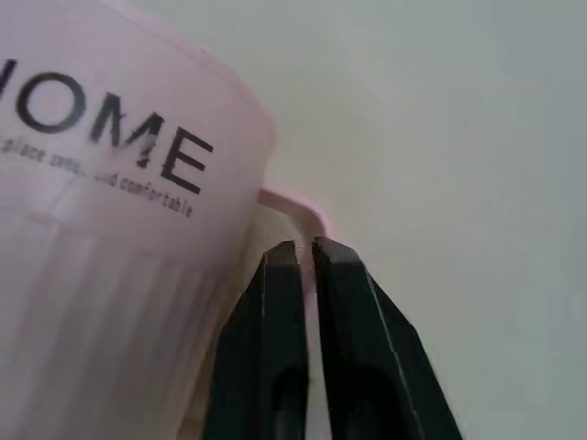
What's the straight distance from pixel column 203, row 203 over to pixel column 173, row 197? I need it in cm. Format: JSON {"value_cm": 0.7}
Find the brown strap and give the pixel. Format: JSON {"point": null}
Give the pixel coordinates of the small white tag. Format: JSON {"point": null}
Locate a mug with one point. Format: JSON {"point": [111, 183]}
